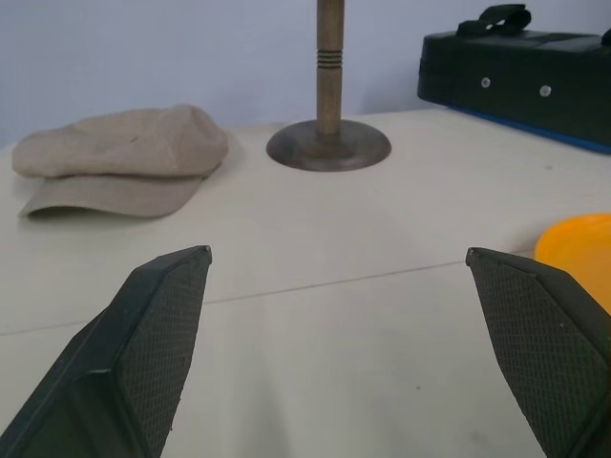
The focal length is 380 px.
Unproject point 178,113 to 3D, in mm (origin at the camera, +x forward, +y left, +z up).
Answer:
(422, 145, 133)

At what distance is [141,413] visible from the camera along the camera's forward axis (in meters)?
0.062

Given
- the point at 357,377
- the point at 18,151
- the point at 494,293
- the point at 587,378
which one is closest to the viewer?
the point at 587,378

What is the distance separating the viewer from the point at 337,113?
1.535ft

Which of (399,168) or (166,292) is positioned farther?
(399,168)

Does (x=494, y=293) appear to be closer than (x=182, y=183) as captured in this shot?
Yes

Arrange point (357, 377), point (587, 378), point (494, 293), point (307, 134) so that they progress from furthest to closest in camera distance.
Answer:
point (307, 134)
point (357, 377)
point (494, 293)
point (587, 378)

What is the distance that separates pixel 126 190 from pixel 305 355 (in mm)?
236

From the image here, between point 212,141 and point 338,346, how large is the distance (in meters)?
0.288

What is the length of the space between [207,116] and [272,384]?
349 millimetres

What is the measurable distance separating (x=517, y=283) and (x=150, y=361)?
0.244ft

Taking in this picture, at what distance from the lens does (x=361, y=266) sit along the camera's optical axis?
27.8cm

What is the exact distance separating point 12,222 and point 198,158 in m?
0.182

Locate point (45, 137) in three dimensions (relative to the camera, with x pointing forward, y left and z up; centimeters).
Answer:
(39.8, 28.1, 10.0)

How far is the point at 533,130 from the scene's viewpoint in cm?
51.7

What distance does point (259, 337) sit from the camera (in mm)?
224

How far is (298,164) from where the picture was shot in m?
0.437

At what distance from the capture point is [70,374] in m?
0.056

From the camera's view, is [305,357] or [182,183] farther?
[182,183]

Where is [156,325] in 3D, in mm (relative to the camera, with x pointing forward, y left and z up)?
(68, 27, -17)

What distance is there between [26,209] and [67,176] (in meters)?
0.045

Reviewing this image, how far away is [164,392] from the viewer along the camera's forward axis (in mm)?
70

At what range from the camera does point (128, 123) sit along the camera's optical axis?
18.80 inches
